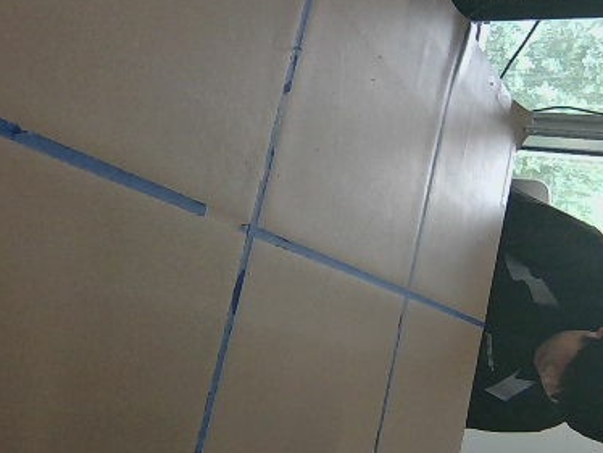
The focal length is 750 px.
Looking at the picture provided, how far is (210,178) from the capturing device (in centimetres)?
60.6

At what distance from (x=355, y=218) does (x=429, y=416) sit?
460 millimetres

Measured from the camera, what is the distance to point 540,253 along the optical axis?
1.43 m

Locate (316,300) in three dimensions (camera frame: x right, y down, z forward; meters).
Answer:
(0.016, 0.078, 0.795)

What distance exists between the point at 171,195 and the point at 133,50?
11.4cm

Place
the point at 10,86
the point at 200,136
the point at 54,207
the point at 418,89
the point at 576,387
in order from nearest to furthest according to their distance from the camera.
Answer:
1. the point at 10,86
2. the point at 54,207
3. the point at 200,136
4. the point at 418,89
5. the point at 576,387

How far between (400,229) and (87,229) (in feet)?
1.77

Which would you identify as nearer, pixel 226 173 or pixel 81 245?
pixel 81 245

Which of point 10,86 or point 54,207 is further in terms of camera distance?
point 54,207

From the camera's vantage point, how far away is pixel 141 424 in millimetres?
574

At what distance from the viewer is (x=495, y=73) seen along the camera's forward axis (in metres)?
1.23

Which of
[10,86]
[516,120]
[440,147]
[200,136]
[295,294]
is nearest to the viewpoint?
[10,86]

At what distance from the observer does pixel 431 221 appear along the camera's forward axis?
1.06m

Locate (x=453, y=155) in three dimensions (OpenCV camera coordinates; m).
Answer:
(0.227, -0.106, 1.110)

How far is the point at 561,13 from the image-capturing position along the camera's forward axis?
1.09 metres

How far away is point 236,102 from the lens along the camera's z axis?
0.62 meters

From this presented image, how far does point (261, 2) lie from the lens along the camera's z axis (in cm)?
63.4

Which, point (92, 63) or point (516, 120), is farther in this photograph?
point (516, 120)

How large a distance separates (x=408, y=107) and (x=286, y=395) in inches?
15.52

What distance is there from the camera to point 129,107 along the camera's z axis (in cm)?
51.7

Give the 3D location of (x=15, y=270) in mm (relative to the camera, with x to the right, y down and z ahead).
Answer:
(-172, 26, 453)

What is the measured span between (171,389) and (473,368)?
0.85m

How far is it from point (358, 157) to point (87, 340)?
1.354ft
